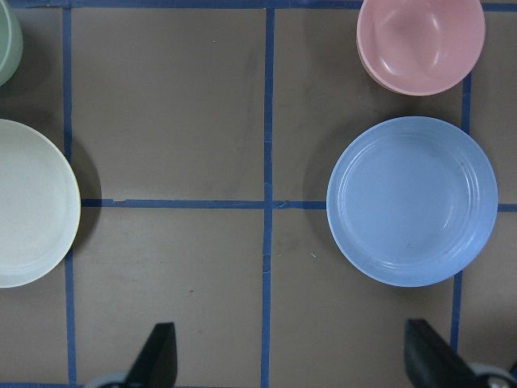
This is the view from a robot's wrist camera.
> Compute the distance along the gripper's forward axis from the finger tips to the blue plate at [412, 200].
30.5 cm.
> How far to the side of the end effector does the blue plate lie?
17.4 cm to the right.
